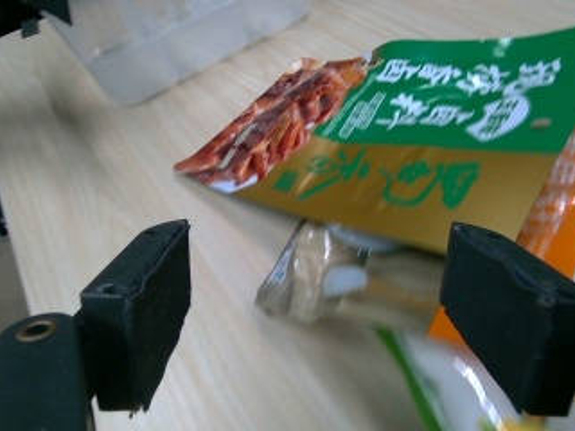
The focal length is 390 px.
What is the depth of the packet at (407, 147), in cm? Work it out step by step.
True span ~ 22.7 cm
Endpoints: (179, 171), (570, 131)
Span in pixels = sqrt((570 - 179)**2 + (171 - 131)**2) = 393 px
Depth = focal length * true span / span in pixels = 390 * 22.7 / 393 = 22.5 cm
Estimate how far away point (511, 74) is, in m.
0.209
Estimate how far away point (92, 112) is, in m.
0.361
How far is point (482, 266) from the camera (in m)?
0.081
